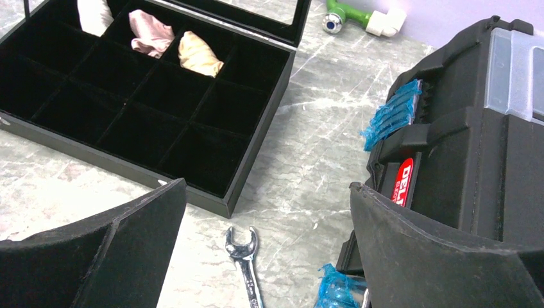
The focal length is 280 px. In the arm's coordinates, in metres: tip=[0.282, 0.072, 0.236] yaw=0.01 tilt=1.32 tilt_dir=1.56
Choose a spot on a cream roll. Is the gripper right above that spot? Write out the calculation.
Cream roll: at (94, 14)
Spot straight below the gripper: (255, 244)
Gap right in the picture ≈ -0.256 m
Gap up in the picture ≈ 0.319 m
Picture right, in the arm's axes = (cos(yaw), sin(yaw)) = (cos(0.01), sin(0.01)) = (1.000, 0.010)
Picture up, in the arm's axes = (-sin(yaw), cos(yaw)) = (-0.010, 1.000)
Move = gap right · picture right + gap up · picture up = -0.256 · (1.000, 0.010) + 0.319 · (-0.010, 1.000) = (-0.259, 0.316) m
Goal = tip + move = (0.282, 0.072) + (-0.259, 0.316) = (0.023, 0.388) m
Length of the move = √((-0.259)² + 0.316²) = 0.409 m
Lined up (within 0.02 m)? 0.409 ≥ 0.02, so no
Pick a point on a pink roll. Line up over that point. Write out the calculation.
Pink roll: at (151, 33)
Spot straight below the gripper: (255, 244)
Gap right in the picture ≈ -0.168 m
Gap up in the picture ≈ 0.290 m
Picture right, in the arm's axes = (cos(yaw), sin(yaw)) = (cos(0.01), sin(0.01)) = (1.000, 0.010)
Picture up, in the arm's axes = (-sin(yaw), cos(yaw)) = (-0.010, 1.000)
Move = gap right · picture right + gap up · picture up = -0.168 · (1.000, 0.010) + 0.290 · (-0.010, 1.000) = (-0.171, 0.288) m
Goal = tip + move = (0.282, 0.072) + (-0.171, 0.288) = (0.111, 0.360) m
Length of the move = √((-0.171)² + 0.288²) = 0.335 m
Lined up to begin with (within 0.02 m)? 0.335 ≥ 0.02, so no
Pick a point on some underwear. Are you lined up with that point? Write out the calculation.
Underwear: at (199, 54)
Spot straight below the gripper: (255, 244)
Gap right in the picture ≈ -0.095 m
Gap up in the picture ≈ 0.264 m
Picture right, in the arm's axes = (cos(yaw), sin(yaw)) = (cos(0.01), sin(0.01)) = (1.000, 0.010)
Picture up, in the arm's axes = (-sin(yaw), cos(yaw)) = (-0.010, 1.000)
Move = gap right · picture right + gap up · picture up = -0.095 · (1.000, 0.010) + 0.264 · (-0.010, 1.000) = (-0.098, 0.263) m
Goal = tip + move = (0.282, 0.072) + (-0.098, 0.263) = (0.184, 0.335) m
Length of the move = √((-0.098)² + 0.263²) = 0.281 m
Lined up (within 0.02 m)? 0.281 ≥ 0.02, so no
